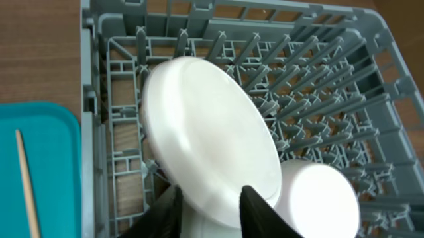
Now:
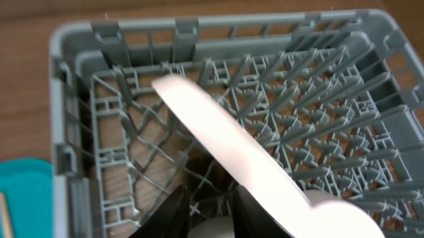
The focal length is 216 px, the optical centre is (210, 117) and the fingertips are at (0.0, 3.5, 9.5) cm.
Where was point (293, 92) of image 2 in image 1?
[293, 71]
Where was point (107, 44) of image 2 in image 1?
[129, 6]
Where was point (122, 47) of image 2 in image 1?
[142, 11]
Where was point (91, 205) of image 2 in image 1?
[105, 149]
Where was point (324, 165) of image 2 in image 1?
[314, 137]
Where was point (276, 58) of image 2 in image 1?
[280, 41]
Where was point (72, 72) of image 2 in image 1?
[96, 28]
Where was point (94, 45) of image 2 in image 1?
[117, 8]
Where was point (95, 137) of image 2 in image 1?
[109, 93]
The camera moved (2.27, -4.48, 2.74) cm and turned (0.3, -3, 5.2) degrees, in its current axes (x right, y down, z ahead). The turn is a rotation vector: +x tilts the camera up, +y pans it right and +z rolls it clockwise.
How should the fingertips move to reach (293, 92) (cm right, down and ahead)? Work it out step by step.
In image 1: (293, 71)
Lens distortion: small
Corrected for the turn = (293, 71) rotated by (-0.3, 3, -5.2) degrees = (302, 63)
Parallax in y = 63 - 92 = -29 px
Pixels from centre = 63 - 117 = -54 px
Depth = (focal length * move down - pixels from centre * move ahead) / parallax = (216 * (-4.48) - (-54) * 2.74) / (-29) = (-967.68 - (-147.96)) / (-29) = -819.72 / (-29) = 28.3 cm
Right of the camera = (x - centre x) * depth / focal length = (293 - 210) * 28.3 / 216 = 10.9 cm
Down from the camera = (y - centre y) * depth / focal length = (92 - 117) * 28.3 / 216 = -3.3 cm
Offset = (right, down, depth) - fingertips = (10.9, -3.3, 28.3) - (0.0, 3.5, 9.5) = (10.9, -6.8, 18.8) cm
Would closing now pinch that exact spot? no
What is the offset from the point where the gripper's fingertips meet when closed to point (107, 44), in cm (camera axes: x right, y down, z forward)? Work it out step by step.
In image 1: (129, 6)
Lens distortion: small
Corrected for the turn = (129, 6) rotated by (-0.3, 3, -5.2) degrees = (132, 17)
Parallax in y = 17 - 44 = -27 px
Pixels from centre = 17 - 117 = -100 px
Depth = (focal length * move down - pixels from centre * move ahead) / parallax = (216 * (-4.48) - (-100) * 2.74) / (-27) = (-967.68 - (-274)) / (-27) = -693.68 / (-27) = 25.7 cm
Right of the camera = (x - centre x) * depth / focal length = (107 - 210) * 25.7 / 216 = -12.3 cm
Down from the camera = (y - centre y) * depth / focal length = (44 - 117) * 25.7 / 216 = -8.7 cm
Offset = (right, down, depth) - fingertips = (-12.3, -8.7, 25.7) - (0.0, 3.5, 9.5) = (-12.3, -12.2, 16.2) cm
Would closing now pinch that exact spot? no
